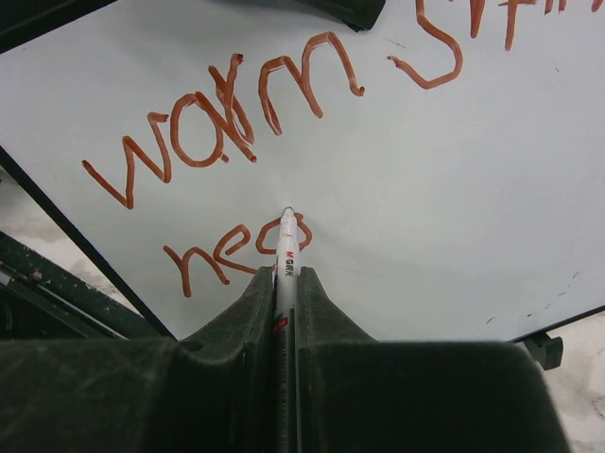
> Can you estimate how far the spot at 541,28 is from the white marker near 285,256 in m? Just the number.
0.139
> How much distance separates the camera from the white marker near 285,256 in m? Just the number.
0.148
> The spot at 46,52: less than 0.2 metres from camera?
Yes
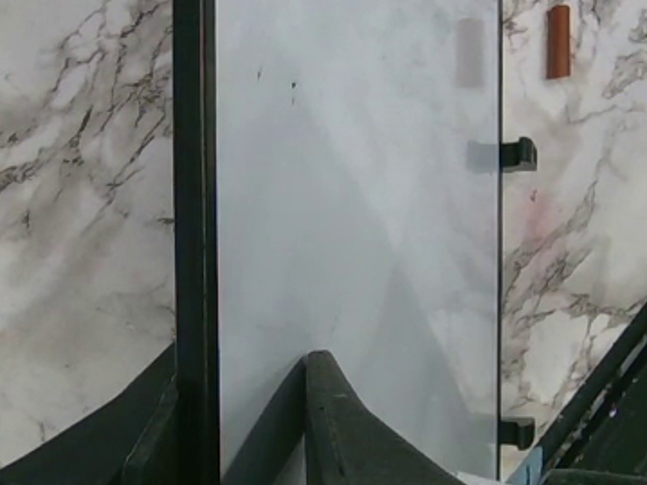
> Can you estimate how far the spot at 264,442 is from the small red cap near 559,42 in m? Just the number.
0.361
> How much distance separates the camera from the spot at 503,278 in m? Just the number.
0.409
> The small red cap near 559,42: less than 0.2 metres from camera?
No
